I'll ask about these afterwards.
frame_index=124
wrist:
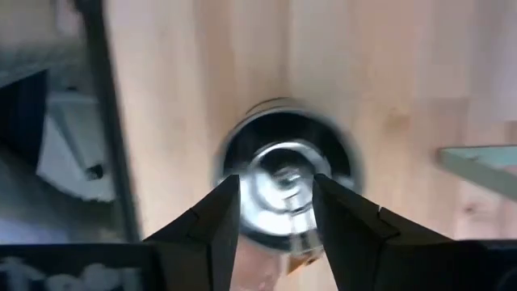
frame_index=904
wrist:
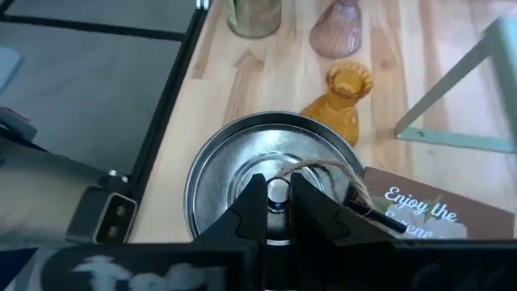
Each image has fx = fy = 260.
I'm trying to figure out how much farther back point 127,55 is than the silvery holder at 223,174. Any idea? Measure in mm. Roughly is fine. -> 1314 millimeters
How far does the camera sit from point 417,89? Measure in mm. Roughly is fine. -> 319 millimeters
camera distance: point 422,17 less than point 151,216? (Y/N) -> N
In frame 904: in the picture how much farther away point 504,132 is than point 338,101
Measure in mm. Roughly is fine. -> 59 millimeters
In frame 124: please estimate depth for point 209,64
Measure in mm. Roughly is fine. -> 209 millimeters
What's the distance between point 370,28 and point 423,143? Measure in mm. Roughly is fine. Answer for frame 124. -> 102 millimeters
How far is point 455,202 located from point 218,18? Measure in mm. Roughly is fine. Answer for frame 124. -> 250 millimeters
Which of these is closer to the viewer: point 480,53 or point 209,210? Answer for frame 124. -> point 209,210
